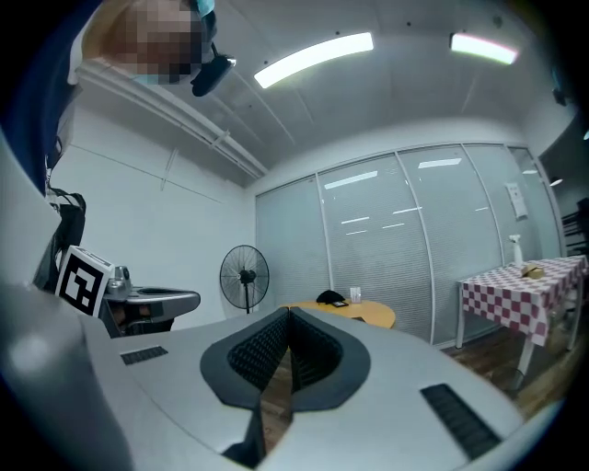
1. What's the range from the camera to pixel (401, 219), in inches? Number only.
50.5
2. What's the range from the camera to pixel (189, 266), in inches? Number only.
52.5
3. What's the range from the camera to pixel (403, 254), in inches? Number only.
48.2
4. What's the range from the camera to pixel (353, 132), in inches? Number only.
65.4
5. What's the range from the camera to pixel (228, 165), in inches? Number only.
83.7
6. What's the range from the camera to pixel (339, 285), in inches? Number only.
58.0
